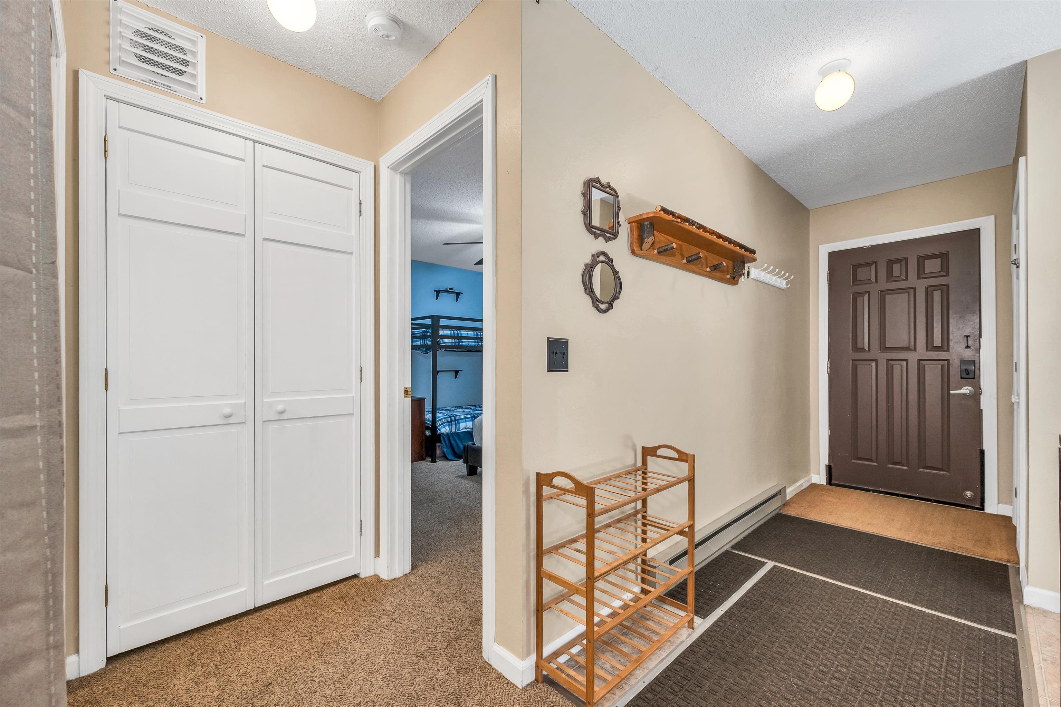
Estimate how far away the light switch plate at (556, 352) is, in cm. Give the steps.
Opposite edges: (557, 338), (557, 371)
Physical span ≈ 12.1 cm
Span in pixels = 371 - 338 = 33 px
Focal length ≈ 410 px
Distance = focal length · physical span / span in pixels = 410 · 12.1 / 33 = 150.3 cm
